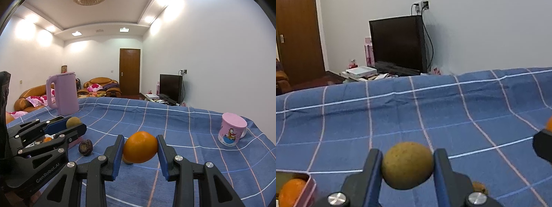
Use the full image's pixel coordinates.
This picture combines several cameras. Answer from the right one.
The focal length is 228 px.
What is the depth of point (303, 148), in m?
0.347
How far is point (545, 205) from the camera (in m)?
0.185
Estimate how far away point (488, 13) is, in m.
1.247
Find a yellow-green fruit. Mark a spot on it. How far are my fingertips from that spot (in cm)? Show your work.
Where the fingertips would meet: at (406, 157), depth ≈ 13.1 cm
Yellow-green fruit: at (408, 166), depth ≈ 10.5 cm
Ahead = object depth − fingertip depth = 10.5 − 13.1 = -2.6 cm
Right of the fingertips ≈ 0.1 cm
Down from the fingertips ≈ -0.2 cm
Total distance = √(ahead² + right² + down²) = √((-2.6)² + 0.1² + (-0.2)²) = 2.6 cm
